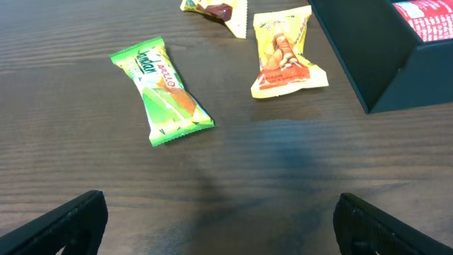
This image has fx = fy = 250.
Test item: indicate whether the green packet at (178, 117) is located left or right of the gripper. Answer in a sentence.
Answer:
With the gripper as reference, the green packet at (178, 117) sits to the left.
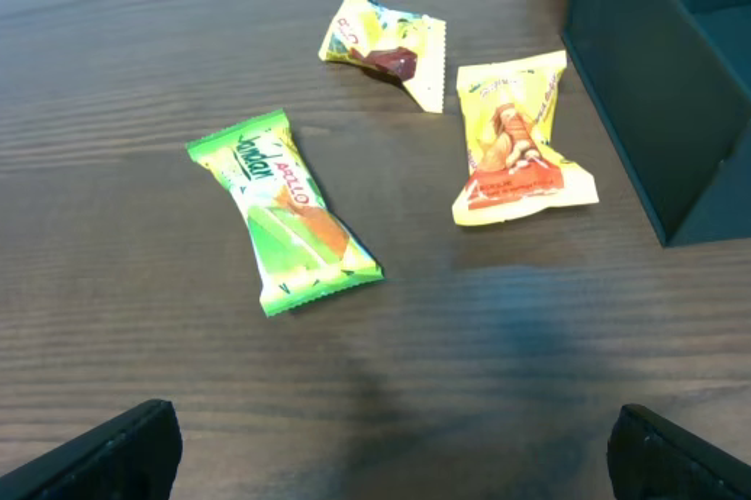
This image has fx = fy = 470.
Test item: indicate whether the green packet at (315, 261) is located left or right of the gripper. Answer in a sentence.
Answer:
With the gripper as reference, the green packet at (315, 261) sits to the left.
